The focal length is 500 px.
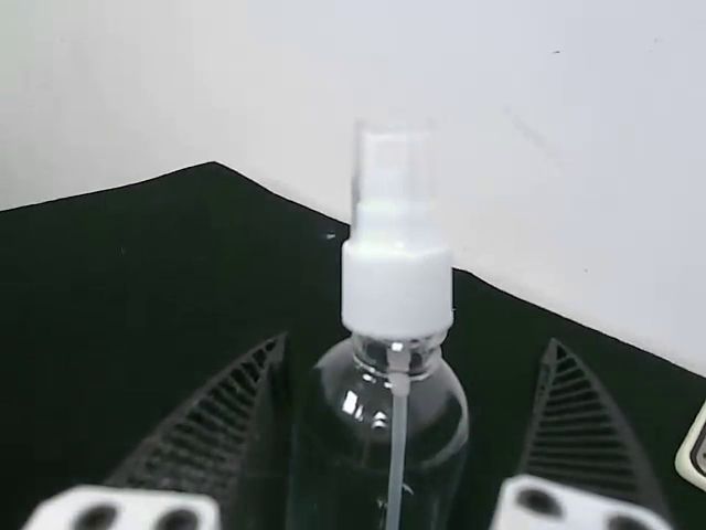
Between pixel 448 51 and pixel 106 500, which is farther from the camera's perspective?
pixel 448 51

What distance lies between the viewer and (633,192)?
1.019 feet

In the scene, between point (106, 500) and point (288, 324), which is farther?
point (288, 324)

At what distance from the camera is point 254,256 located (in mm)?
356

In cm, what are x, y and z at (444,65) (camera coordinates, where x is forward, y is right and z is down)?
(34.9, 6.7, -13.5)

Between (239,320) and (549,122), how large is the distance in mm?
234

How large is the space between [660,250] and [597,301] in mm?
53

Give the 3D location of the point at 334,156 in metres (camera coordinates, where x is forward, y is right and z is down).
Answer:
(0.429, -0.011, -0.089)

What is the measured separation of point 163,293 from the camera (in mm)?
309

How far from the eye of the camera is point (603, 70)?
0.30m

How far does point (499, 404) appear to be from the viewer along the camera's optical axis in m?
0.27

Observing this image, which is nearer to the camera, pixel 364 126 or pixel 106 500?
pixel 106 500

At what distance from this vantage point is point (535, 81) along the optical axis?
321 mm

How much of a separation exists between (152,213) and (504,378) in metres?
0.28

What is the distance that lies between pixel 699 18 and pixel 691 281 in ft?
0.49

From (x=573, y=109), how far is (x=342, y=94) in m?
0.17

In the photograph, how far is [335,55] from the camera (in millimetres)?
390

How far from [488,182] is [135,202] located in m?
0.27

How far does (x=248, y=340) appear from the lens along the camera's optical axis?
0.926ft

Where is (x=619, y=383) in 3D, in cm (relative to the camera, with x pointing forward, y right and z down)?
(28.5, 15.4, 7.0)

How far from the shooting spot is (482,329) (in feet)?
1.04
